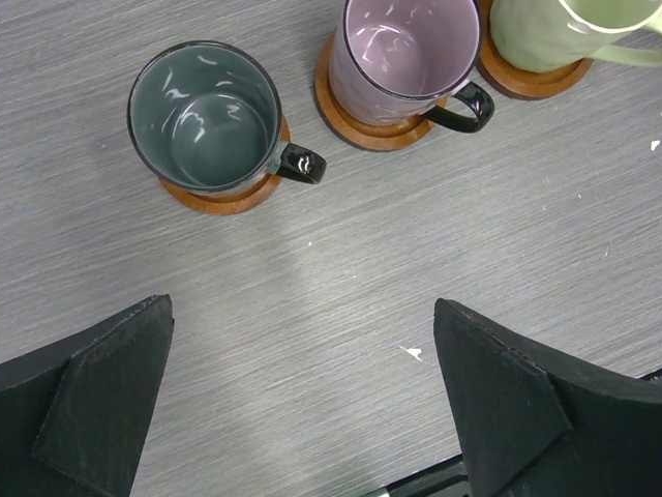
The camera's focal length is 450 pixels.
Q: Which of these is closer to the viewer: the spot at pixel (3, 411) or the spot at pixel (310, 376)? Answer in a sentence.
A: The spot at pixel (3, 411) is in front.
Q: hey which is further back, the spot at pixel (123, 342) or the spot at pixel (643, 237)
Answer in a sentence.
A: I'd go with the spot at pixel (643, 237).
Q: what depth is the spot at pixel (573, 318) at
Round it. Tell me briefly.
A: About 40cm.
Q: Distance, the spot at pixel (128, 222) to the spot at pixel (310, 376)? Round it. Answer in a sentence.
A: My estimate is 19cm.
